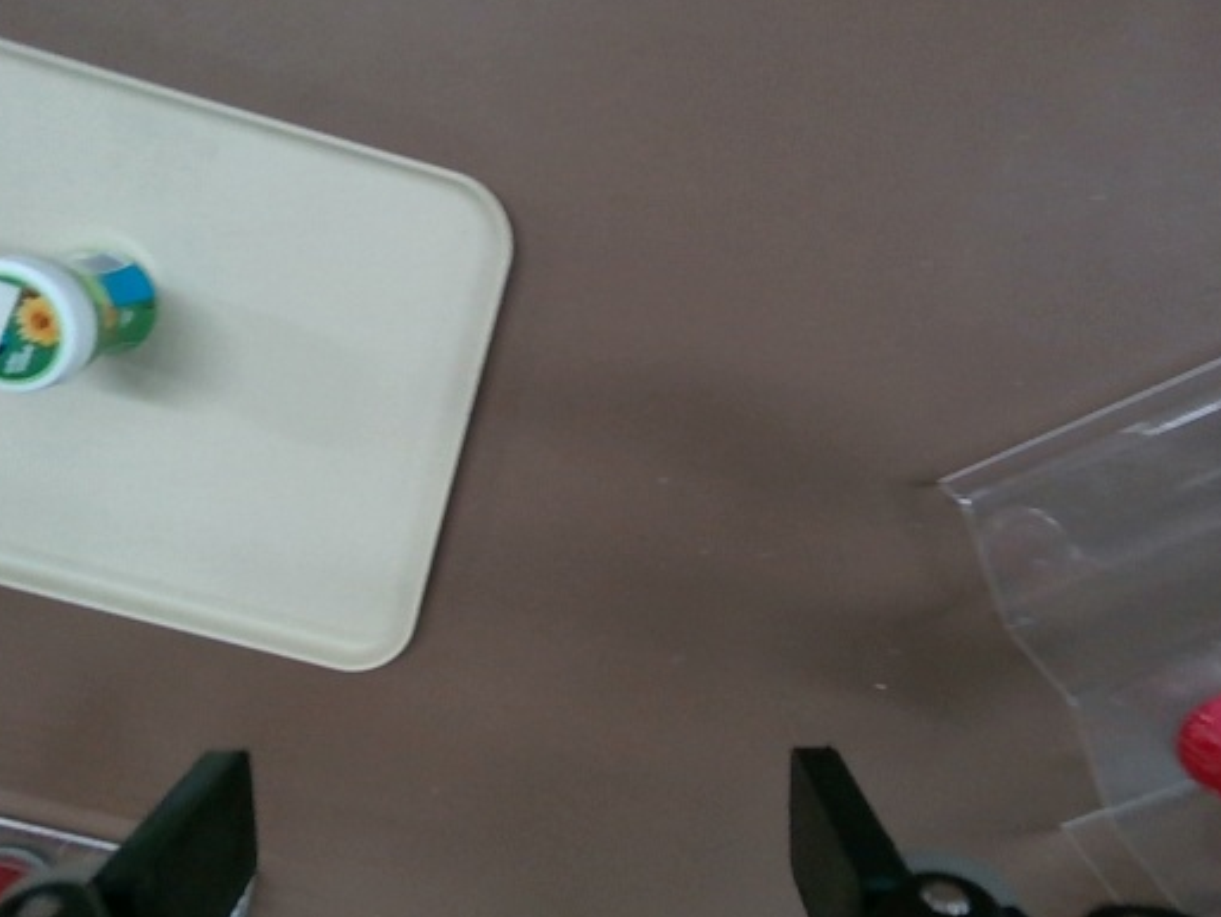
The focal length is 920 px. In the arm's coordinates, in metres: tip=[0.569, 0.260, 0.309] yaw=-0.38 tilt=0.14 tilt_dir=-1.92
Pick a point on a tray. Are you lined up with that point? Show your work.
Tray: at (288, 464)
Going straight down, the gripper lands at: (562, 380)
Gap right in the picture ≈ -0.143 m
Gap up in the picture ≈ -0.040 m
Picture right, in the arm's axes = (cos(yaw), sin(yaw)) = (cos(-0.38), sin(-0.38)) = (0.929, -0.371)
Picture up, in the arm's axes = (-sin(yaw), cos(yaw)) = (0.371, 0.929)
Move = gap right · picture right + gap up · picture up = -0.143 · (0.929, -0.371) + (-0.040) · (0.371, 0.929) = (-0.148, 0.016) m
New position = tip + move = (0.569, 0.260) + (-0.148, 0.016) = (0.421, 0.276) m
Distance to move = √((-0.148)² + 0.016²) = 0.149 m
Lined up (within 0.02 m)? 0.149 ≥ 0.02, so no
